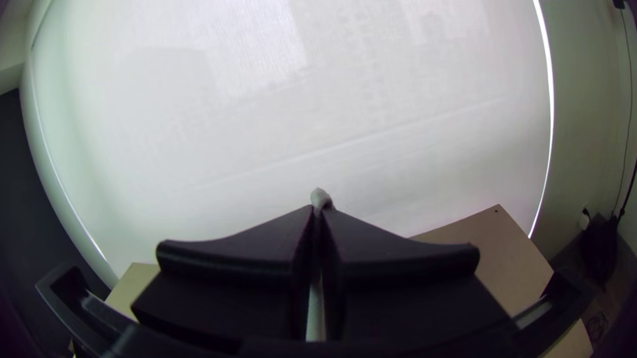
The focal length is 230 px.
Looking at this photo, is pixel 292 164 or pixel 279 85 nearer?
pixel 279 85

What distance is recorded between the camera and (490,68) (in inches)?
13.35

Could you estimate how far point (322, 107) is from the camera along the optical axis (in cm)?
38.8

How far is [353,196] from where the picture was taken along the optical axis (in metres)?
0.441

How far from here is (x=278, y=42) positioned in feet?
1.153

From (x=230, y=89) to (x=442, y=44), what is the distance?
0.395m

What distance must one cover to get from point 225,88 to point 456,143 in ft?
1.497

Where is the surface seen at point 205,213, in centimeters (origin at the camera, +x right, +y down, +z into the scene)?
(-26.6, 14.9, 48.2)

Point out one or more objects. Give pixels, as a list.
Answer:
- t-shirt (321, 197)

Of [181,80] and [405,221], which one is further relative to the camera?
[405,221]

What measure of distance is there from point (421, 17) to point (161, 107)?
54.2 cm

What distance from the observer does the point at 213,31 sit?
344mm

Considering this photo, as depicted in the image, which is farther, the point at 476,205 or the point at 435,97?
the point at 476,205

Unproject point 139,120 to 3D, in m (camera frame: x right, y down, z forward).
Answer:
(-0.418, -0.072, 0.411)

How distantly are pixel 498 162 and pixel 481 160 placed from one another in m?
0.059

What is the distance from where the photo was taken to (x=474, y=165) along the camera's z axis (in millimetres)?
407

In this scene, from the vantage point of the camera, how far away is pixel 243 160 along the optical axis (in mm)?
429

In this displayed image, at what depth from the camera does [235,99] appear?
1.278 feet
